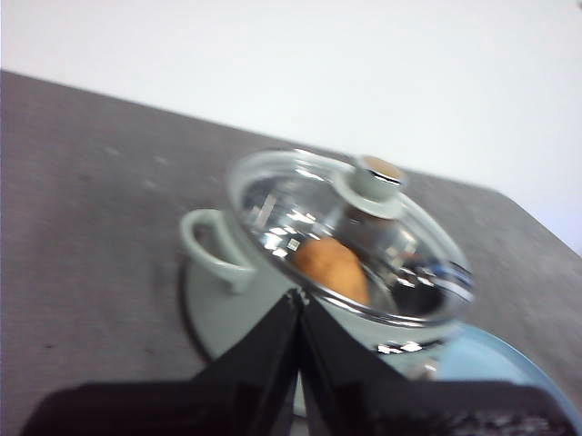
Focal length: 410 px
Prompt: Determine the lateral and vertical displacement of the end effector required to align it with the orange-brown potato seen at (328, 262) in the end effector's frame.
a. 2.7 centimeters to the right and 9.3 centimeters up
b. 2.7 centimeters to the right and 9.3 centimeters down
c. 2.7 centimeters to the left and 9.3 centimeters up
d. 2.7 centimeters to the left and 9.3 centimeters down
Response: b

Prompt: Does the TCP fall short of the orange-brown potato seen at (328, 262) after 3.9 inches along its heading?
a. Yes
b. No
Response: a

